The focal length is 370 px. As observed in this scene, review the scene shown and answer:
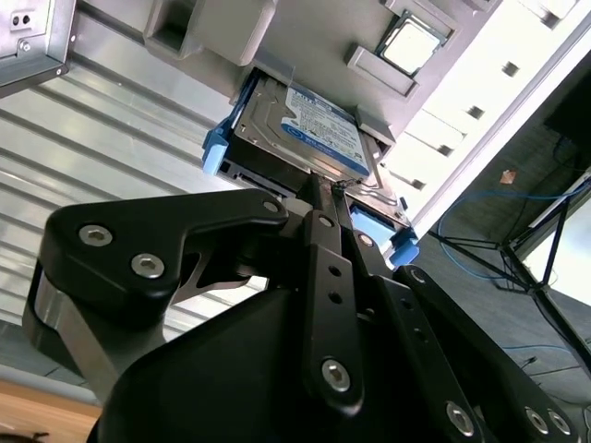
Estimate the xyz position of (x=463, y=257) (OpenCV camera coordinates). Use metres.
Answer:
(0.666, 0.148, 1.434)

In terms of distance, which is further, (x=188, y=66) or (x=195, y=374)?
(x=188, y=66)

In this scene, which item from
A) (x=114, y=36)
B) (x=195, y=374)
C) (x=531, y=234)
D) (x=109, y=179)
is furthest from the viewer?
(x=531, y=234)

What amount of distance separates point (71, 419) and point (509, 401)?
3.241ft

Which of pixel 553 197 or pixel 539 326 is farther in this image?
pixel 539 326

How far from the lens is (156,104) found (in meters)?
0.31

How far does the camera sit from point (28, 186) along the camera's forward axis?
36.0 cm

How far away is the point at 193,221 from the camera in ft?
0.30

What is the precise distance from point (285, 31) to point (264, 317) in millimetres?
252

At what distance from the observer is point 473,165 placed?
33.6cm

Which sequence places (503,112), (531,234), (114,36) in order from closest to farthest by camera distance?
(114,36), (503,112), (531,234)

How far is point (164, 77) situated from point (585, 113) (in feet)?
3.92

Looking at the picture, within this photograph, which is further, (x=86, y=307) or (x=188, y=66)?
(x=188, y=66)

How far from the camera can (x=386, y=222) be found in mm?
185

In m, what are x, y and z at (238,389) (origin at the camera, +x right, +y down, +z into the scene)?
(-0.009, 0.029, 0.061)

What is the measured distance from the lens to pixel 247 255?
0.11m

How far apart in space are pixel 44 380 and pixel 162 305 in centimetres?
95.9

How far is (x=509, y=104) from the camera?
0.998 feet

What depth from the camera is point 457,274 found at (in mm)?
1482

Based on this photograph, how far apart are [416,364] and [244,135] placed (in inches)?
4.91

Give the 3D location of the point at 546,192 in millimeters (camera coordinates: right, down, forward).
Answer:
(853, -92, 1225)

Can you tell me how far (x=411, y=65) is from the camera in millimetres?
276

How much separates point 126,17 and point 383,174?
0.752ft
